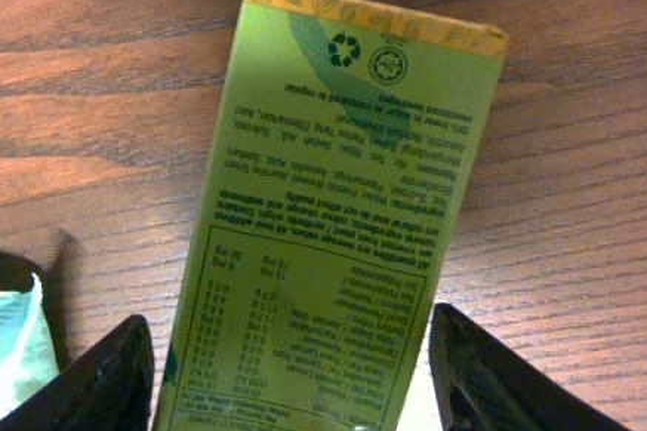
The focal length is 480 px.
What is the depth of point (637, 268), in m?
0.120
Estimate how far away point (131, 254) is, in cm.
13.9
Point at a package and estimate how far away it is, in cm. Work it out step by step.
Location: (361, 80)
Opposite edges: (201, 208), (440, 261)
Apparent size = √((440 - 201)² + (261 - 208)²) = 245 px
Actual size ≈ 3.9 cm
Distance from the camera = focal length × actual size / apparent size = 480 × 3.9 / 245 = 7.6 cm
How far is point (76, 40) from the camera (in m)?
0.133
